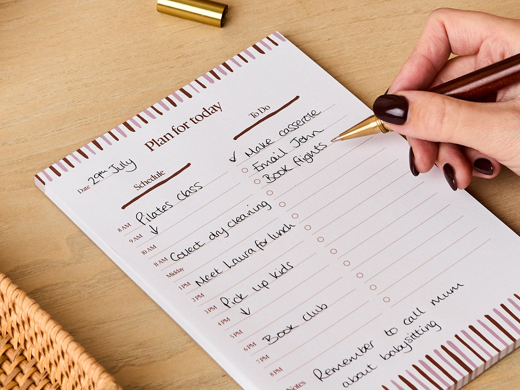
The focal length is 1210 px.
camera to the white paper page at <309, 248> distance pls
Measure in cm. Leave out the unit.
55.8

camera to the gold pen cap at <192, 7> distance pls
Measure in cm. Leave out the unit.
64.2

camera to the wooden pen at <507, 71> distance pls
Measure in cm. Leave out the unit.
55.9

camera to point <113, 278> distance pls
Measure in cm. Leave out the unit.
55.8

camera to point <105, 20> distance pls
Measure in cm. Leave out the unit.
64.6

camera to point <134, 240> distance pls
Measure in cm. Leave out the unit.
56.0

